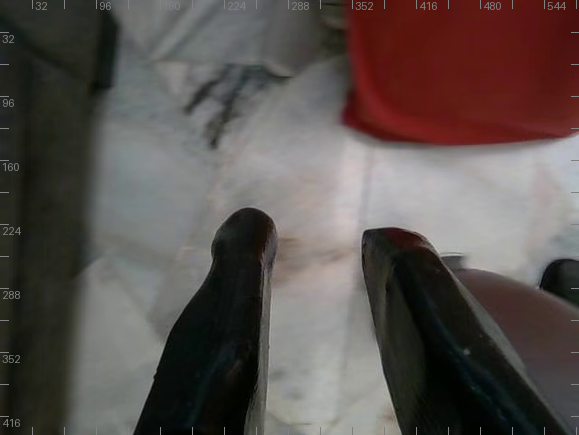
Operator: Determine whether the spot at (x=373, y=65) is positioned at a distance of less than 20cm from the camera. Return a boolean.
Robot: false
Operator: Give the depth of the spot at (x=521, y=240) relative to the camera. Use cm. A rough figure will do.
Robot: 62
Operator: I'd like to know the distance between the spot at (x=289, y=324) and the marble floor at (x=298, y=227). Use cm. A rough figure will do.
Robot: 17
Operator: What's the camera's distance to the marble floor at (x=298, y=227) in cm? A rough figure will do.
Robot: 65
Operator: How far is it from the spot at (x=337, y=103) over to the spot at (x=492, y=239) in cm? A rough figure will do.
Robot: 35
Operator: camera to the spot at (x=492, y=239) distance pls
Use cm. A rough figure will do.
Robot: 62
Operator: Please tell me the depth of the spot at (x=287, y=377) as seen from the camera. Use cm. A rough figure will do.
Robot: 65
